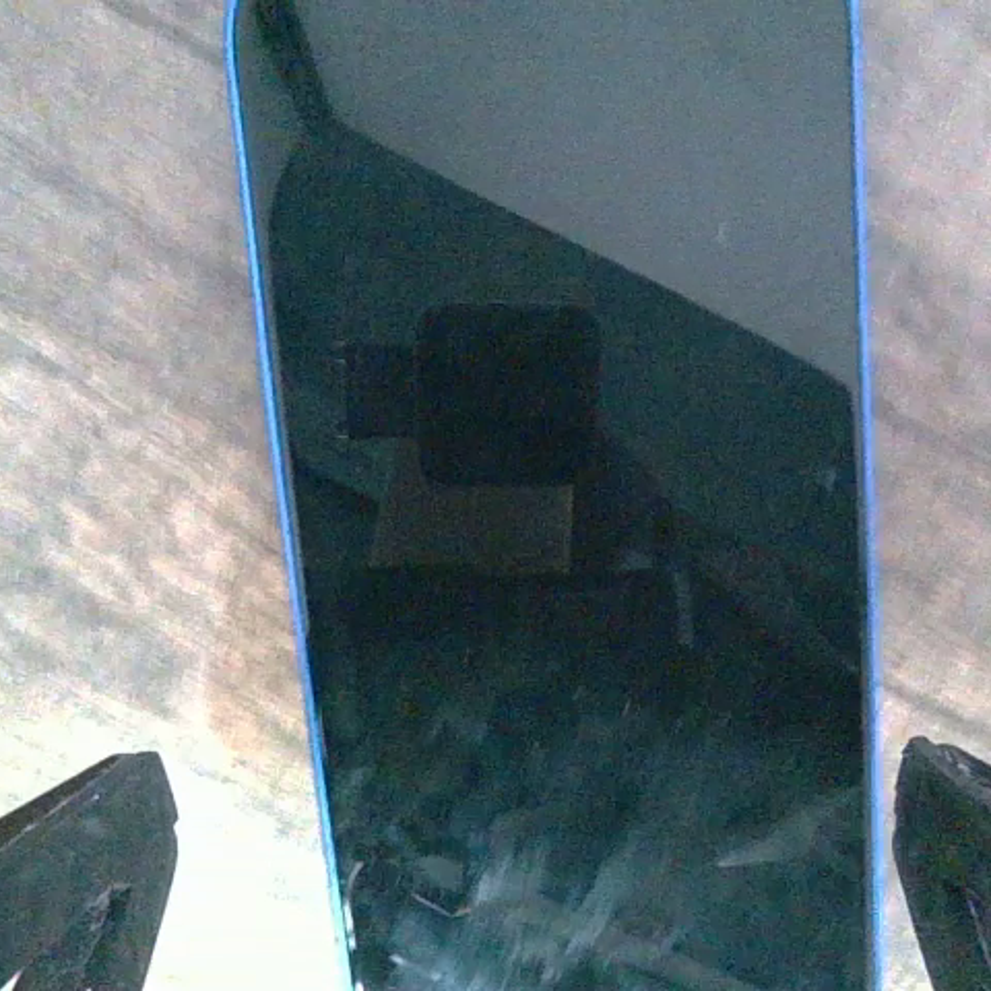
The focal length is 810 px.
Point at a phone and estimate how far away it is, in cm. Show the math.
Pixel: (554, 232)
Endpoints: (283, 502), (867, 485)
Span in the image = √((867 − 283)² + (502 − 485)²) = 584 px
Physical span ≈ 7.0 cm
Distance = focal length × physical span / span in the image = 810 × 7.0 / 584 = 9.7 cm
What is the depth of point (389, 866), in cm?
10.1
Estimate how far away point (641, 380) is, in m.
0.094
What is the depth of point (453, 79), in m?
0.089
